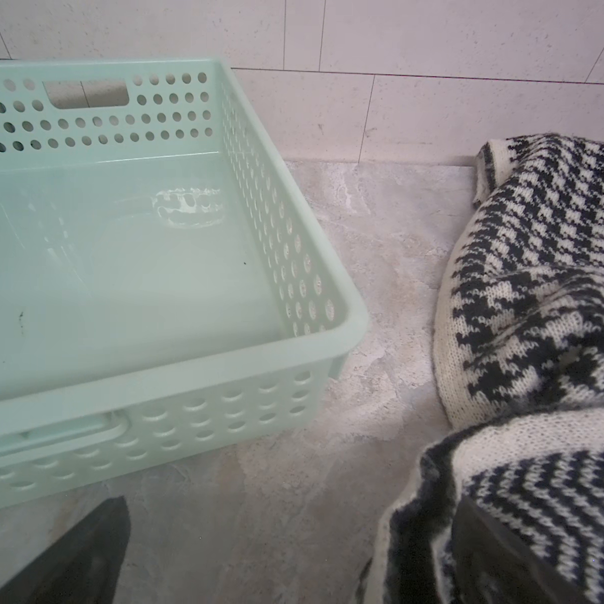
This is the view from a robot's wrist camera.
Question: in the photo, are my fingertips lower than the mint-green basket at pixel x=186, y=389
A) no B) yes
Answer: B

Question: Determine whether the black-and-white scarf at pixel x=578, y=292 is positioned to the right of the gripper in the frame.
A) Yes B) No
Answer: A

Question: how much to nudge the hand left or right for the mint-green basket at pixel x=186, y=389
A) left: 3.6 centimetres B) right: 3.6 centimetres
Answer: A

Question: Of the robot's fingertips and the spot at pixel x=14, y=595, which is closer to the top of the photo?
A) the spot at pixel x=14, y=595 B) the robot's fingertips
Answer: B

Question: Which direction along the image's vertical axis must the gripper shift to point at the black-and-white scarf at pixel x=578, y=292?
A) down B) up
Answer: B

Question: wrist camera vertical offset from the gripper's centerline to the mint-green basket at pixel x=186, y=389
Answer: up: 1.4 centimetres

